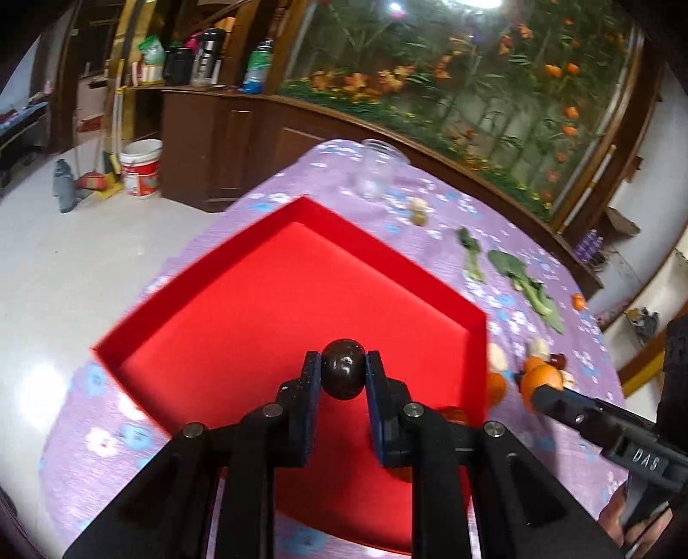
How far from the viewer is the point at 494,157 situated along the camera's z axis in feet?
3.694

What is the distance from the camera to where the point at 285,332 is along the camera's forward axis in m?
0.185

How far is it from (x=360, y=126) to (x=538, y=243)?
122.4 cm

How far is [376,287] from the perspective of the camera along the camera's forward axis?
0.256 meters

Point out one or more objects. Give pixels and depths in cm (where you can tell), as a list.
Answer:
- white bucket (141, 168): 113.8 cm
- red tray (275, 301): 19.9 cm
- clear jar (379, 166)
- small dark round fruit (343, 375): 11.4 cm
- wooden cabinet (207, 142): 109.2 cm

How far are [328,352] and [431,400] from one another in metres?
0.121

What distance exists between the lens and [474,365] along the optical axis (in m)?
0.214

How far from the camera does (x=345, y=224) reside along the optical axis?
0.255 m

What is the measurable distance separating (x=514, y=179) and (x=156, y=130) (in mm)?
2388

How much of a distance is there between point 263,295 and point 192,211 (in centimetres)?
151.4

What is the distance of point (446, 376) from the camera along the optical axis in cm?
21.4

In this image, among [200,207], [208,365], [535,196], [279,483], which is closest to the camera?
[279,483]

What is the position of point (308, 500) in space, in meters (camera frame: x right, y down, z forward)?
(-0.020, 0.119, 0.113)

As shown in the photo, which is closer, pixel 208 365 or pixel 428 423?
pixel 428 423

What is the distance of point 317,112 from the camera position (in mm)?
1079

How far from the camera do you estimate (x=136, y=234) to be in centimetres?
109.9

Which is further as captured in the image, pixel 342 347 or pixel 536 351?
pixel 536 351

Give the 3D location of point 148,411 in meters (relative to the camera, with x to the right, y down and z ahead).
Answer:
(-0.110, 0.069, 0.108)
